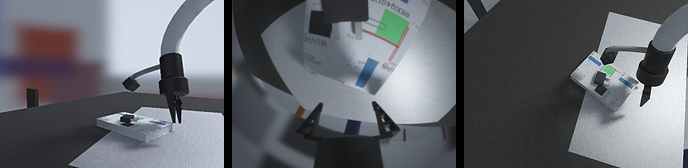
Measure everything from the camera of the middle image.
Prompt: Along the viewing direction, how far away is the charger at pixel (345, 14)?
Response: 2.2 in

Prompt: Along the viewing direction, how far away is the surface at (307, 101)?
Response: 10.5 in

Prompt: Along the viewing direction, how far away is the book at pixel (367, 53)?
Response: 3.6 in

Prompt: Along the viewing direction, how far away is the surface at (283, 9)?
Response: 3.2 in

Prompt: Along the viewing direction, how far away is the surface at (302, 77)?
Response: 7.3 in

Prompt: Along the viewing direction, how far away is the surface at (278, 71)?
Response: 7.9 in

